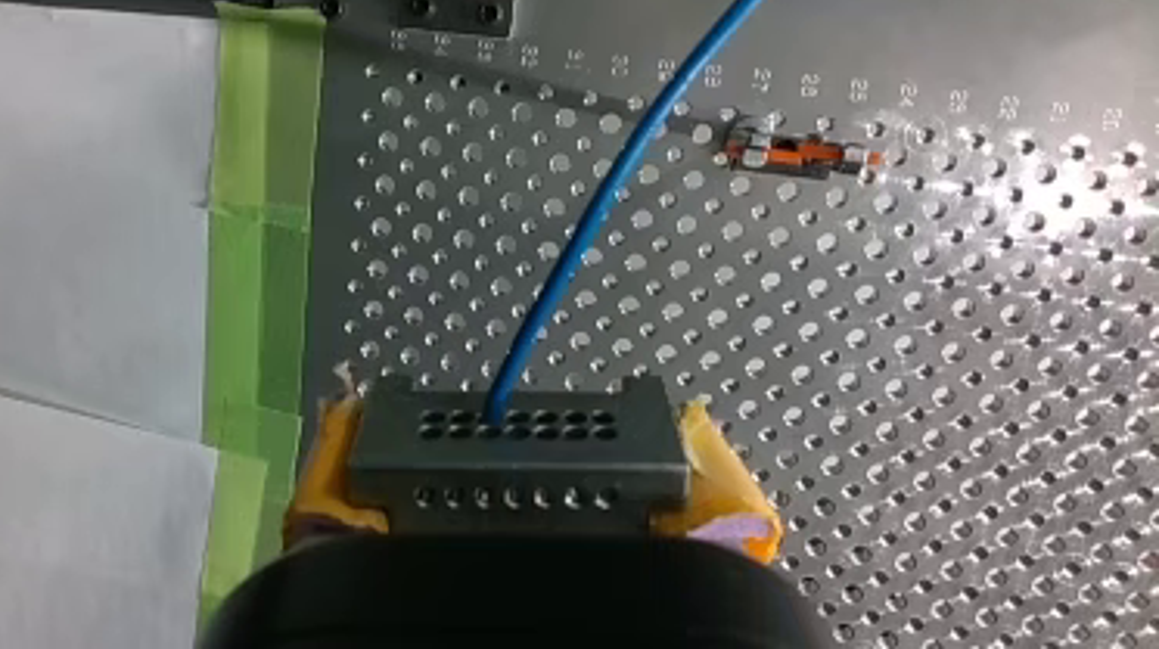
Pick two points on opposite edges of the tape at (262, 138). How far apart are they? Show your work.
Actual span ≈ 5.1 cm
Edge pixels: (207, 315), (307, 321)
Span in the image = √((307 − 207)² + (321 − 315)²) = 100 px
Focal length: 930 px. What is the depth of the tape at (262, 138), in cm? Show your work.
Depth = focal length × actual span / span in the image = 930 × 5.1 / 100 = 47.4 cm
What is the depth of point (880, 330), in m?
0.41
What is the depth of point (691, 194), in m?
0.41
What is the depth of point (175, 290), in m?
0.46
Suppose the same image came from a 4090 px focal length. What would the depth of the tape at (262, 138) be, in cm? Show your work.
Depth = focal length × actual span / span in the image = 4090 × 5.1 / 100 = 208.6 cm
